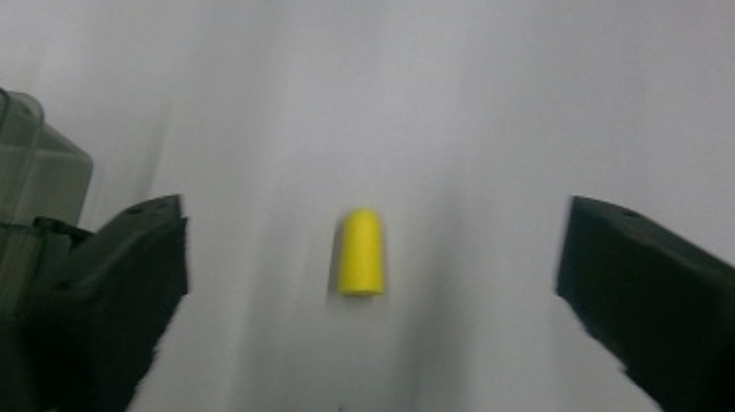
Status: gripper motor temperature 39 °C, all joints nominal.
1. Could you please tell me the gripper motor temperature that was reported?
39 °C
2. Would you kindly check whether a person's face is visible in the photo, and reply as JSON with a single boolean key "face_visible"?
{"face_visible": false}
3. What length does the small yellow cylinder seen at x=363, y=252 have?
Roughly 2.4 centimetres at its longest.
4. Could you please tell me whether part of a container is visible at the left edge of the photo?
Yes, it is.
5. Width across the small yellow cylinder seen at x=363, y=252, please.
Approximately 1.2 centimetres.
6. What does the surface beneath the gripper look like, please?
A plain, pale whitish-grey surface
